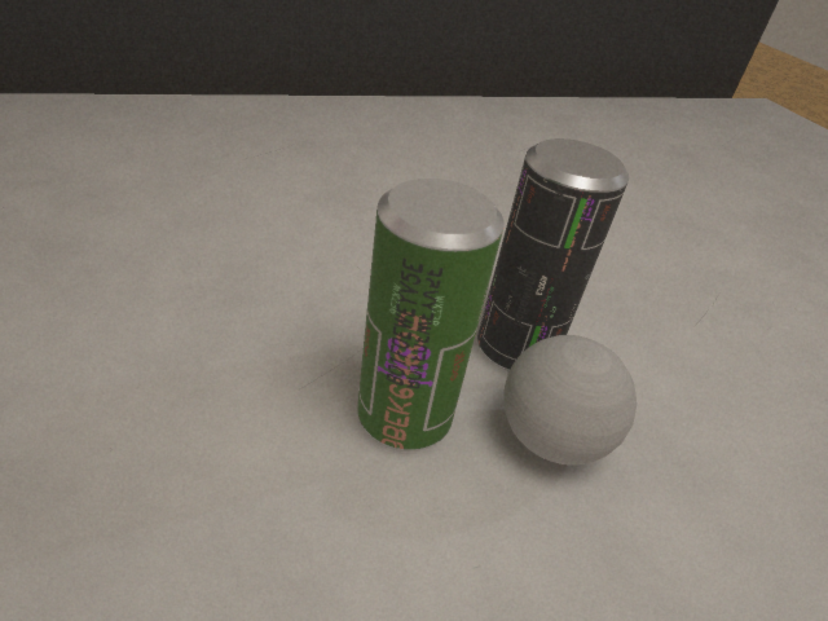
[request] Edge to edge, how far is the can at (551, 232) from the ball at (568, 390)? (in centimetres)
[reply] 1.3
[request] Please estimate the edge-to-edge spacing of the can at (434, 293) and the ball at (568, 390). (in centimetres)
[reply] 2.3
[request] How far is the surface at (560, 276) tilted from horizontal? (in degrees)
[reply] 90
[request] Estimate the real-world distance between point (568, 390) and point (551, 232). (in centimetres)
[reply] 8.0
